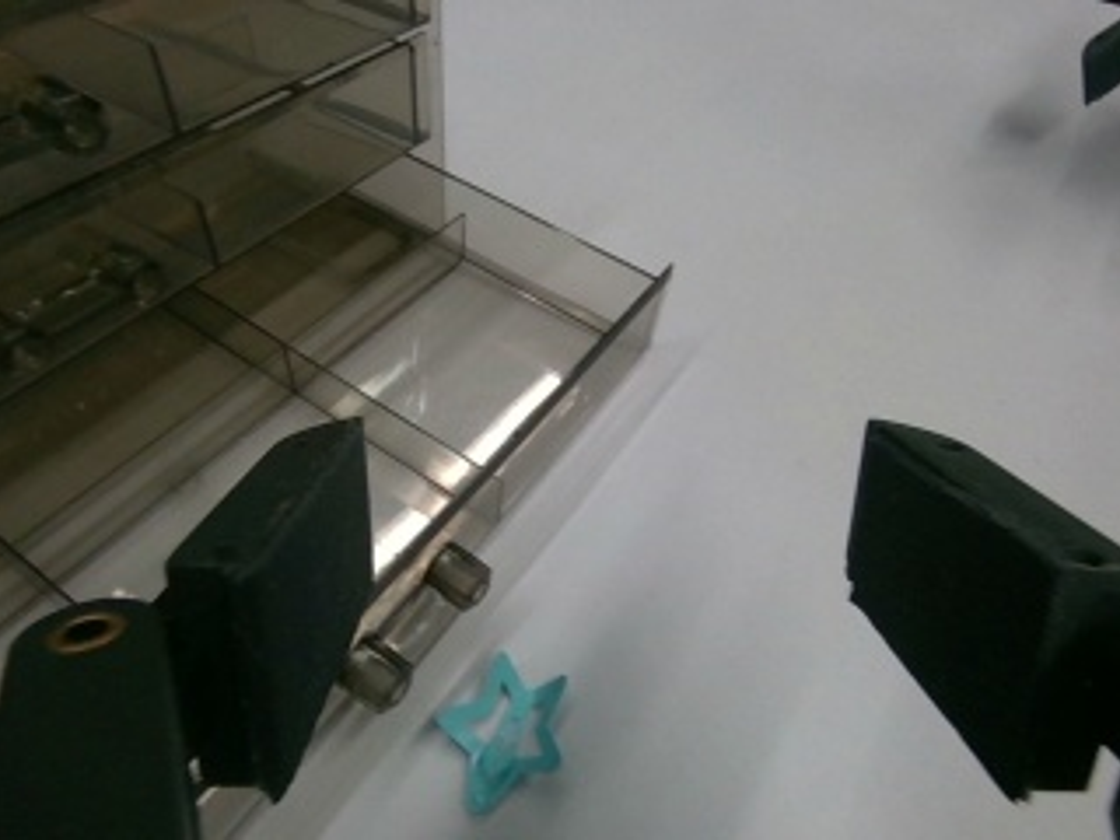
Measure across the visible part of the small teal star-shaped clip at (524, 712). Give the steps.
Physical size: about 2.4 cm
Endpoints: (463, 755), (564, 685)
Apparent size = sqrt((564 - 463)^2 + (755 - 685)^2) = 123 px
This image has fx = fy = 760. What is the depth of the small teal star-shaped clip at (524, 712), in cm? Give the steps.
Depth = focal length * physical size / apparent size = 760 * 2.4 / 123 = 14.8 cm
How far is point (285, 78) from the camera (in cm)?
16.7
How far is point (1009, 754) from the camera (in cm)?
7.2
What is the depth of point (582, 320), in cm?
22.9
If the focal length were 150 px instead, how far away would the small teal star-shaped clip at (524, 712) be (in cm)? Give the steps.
Depth = focal length * physical size / apparent size = 150 * 2.4 / 123 = 2.9 cm
